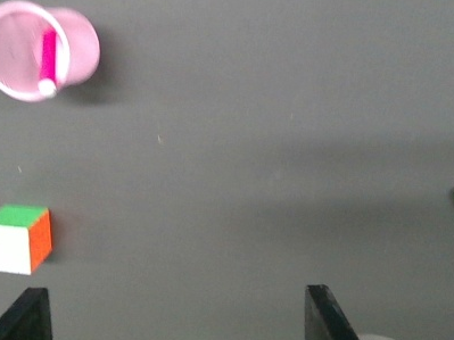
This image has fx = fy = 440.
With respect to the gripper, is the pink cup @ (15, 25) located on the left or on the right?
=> left
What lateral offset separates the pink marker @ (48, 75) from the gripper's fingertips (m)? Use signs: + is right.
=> -0.142
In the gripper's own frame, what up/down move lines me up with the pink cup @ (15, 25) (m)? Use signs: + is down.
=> -0.164
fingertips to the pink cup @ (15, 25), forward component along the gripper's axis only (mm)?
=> 305
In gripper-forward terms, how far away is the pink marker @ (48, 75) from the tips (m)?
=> 0.267
